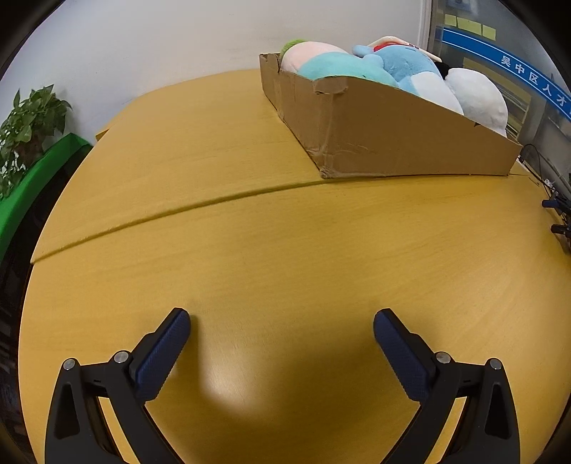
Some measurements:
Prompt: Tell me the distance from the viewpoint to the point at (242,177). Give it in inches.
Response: Roughly 7.1in from the viewpoint.

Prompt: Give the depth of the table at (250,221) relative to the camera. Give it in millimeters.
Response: Depth: 152mm.

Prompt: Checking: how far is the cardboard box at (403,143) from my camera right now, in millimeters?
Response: Close to 150mm.

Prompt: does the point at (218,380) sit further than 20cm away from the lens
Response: no

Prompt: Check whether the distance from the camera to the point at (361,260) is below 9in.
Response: yes

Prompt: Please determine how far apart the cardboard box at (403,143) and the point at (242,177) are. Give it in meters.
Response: approx 0.144m

